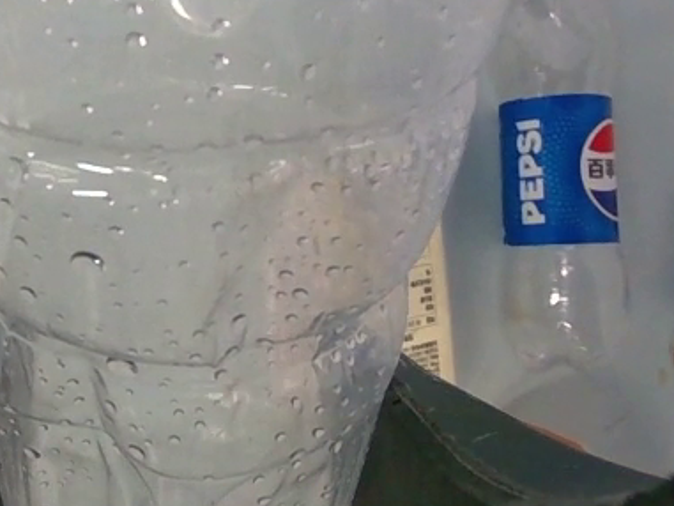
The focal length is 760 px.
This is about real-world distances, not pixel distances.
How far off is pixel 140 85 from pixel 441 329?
0.919 ft

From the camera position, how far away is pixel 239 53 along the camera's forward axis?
0.226 ft

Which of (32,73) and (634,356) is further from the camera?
(634,356)

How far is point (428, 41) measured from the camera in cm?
8.0

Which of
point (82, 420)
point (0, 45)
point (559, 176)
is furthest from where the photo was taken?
point (559, 176)

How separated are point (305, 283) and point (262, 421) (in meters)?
0.02

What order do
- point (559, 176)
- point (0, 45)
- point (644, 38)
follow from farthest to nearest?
point (644, 38), point (559, 176), point (0, 45)

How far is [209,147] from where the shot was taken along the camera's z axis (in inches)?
2.84

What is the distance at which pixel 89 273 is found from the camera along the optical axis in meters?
0.08

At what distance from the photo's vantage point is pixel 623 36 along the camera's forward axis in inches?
19.66

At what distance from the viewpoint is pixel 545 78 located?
0.42 m

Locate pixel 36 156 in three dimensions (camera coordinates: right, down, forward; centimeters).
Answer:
(-2.9, -0.9, 7.1)

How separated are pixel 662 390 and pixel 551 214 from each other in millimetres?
183

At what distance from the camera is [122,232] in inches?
2.93

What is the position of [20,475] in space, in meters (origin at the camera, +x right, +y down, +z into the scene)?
(-0.043, 0.030, 0.098)

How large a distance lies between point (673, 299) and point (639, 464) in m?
0.10

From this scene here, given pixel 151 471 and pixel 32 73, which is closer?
pixel 32 73

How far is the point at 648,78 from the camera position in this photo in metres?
0.51

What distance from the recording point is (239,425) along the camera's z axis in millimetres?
91

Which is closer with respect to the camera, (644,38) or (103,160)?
(103,160)

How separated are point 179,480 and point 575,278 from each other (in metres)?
0.35

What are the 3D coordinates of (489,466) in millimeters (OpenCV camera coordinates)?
(14, 21, 79)

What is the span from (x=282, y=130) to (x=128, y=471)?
0.155 feet
